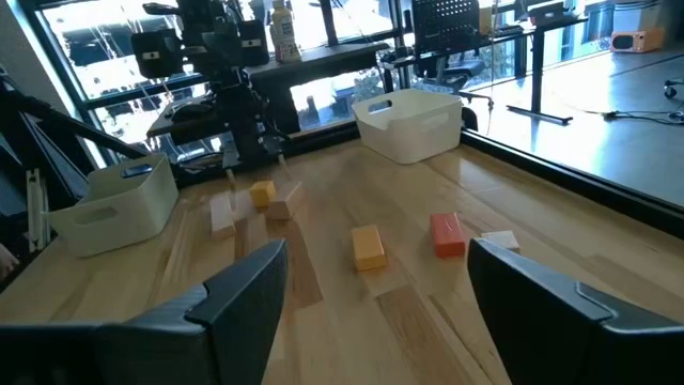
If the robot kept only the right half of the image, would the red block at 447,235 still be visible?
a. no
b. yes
b

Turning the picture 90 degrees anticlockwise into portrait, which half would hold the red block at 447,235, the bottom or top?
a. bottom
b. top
b

